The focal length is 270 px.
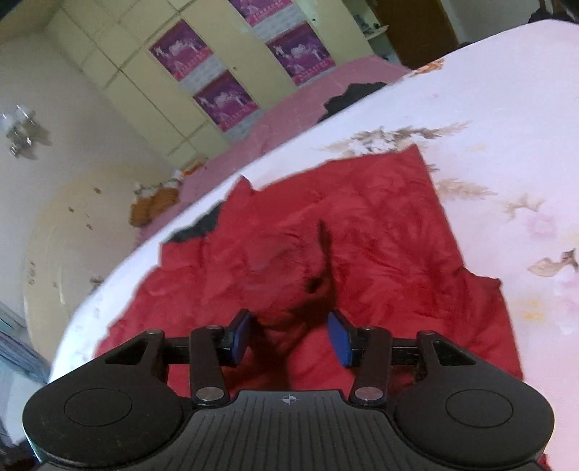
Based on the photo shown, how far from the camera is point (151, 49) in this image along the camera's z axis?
5.216 ft

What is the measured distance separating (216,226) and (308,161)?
159mm

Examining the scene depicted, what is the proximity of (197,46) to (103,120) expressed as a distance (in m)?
1.006

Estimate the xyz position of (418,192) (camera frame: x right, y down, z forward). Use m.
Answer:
(0.101, -0.047, 0.194)

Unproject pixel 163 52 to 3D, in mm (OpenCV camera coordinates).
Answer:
(-1077, -1687, 1637)

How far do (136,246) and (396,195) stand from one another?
5.673 feet

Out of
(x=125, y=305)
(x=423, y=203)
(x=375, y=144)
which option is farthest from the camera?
(x=125, y=305)

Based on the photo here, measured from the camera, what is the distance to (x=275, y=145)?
1.238 meters

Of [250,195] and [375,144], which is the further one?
[250,195]

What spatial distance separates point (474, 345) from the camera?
0.393 ft

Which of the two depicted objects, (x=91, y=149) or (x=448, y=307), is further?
(x=91, y=149)

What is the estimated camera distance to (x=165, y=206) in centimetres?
168.6

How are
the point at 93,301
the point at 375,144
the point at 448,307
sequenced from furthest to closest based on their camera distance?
the point at 93,301
the point at 375,144
the point at 448,307

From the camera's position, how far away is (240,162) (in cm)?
143.2

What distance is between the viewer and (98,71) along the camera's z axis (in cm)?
159.3

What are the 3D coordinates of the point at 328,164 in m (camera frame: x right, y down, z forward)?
(0.046, -0.104, 0.310)

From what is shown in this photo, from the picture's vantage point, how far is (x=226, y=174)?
149.1 centimetres

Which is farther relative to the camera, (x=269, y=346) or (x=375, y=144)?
(x=375, y=144)

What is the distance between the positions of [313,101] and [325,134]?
117.5 centimetres

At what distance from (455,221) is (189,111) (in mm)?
2482

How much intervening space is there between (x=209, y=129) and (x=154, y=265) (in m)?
2.143

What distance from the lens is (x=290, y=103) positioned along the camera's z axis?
5.109 ft

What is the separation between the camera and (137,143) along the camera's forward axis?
2.013m
